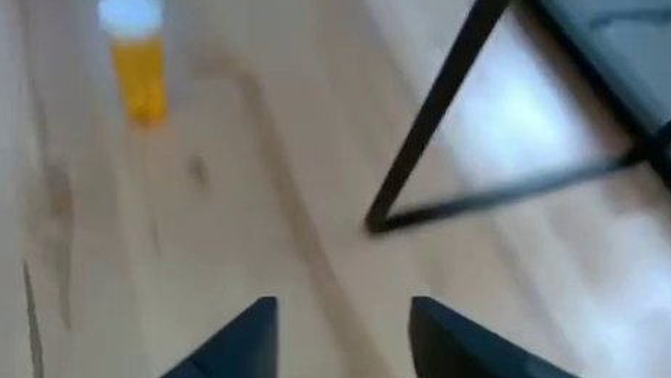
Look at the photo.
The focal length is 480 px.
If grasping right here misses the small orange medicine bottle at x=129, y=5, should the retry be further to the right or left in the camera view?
left
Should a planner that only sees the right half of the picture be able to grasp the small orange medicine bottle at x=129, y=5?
no
